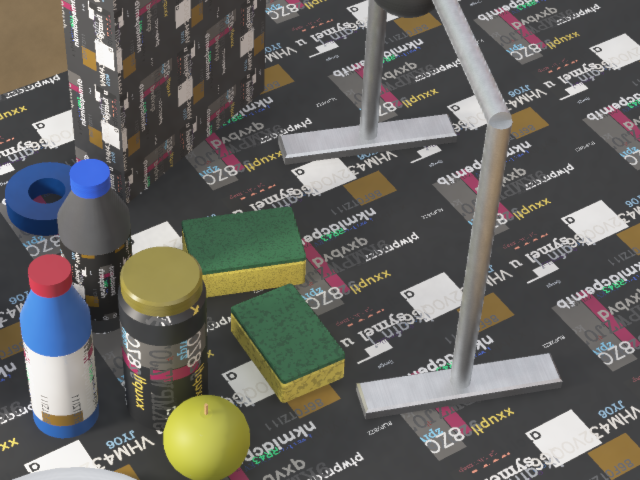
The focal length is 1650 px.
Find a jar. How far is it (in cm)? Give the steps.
Pixel: (162, 333)
Opposite edges: (121, 339), (206, 337)
Size in the image = √((206 − 121)² + (339 − 337)²) = 85 px
Real size ≈ 6.2 cm
Distance from the camera = focal length × real size / size in the image = 1650 × 6.2 / 85 = 120.4 cm
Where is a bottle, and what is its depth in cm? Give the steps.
Pixel: (58, 350)
Opposite edges: (24, 350), (92, 341)
Size in the image = √((92 − 24)² + (350 − 341)²) = 69 px
Real size ≈ 4.9 cm
Distance from the camera = focal length × real size / size in the image = 1650 × 4.9 / 69 = 117.2 cm
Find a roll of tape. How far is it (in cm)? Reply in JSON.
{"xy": [32, 188], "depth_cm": 142.5}
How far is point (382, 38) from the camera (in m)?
1.405
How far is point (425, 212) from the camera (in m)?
1.441
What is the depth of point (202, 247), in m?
1.354
